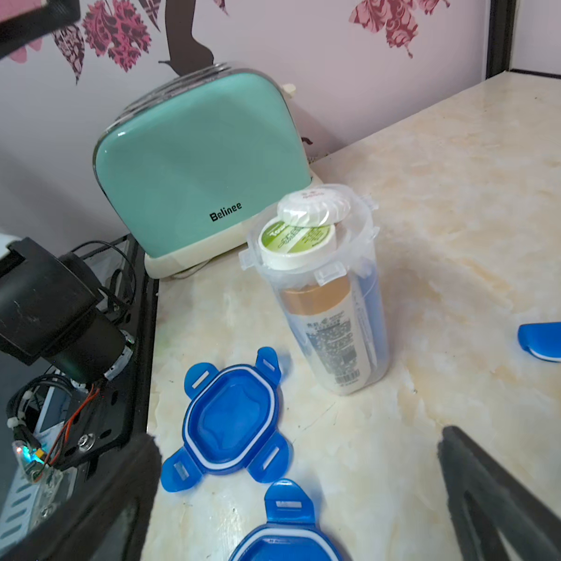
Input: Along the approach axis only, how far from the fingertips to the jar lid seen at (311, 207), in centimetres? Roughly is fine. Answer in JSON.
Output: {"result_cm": 12}
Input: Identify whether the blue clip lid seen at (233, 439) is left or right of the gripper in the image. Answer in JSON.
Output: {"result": "left"}
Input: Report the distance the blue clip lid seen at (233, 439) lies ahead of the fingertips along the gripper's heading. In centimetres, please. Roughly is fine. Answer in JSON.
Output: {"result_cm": 11}
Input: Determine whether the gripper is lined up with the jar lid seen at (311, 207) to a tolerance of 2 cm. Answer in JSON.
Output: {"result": false}
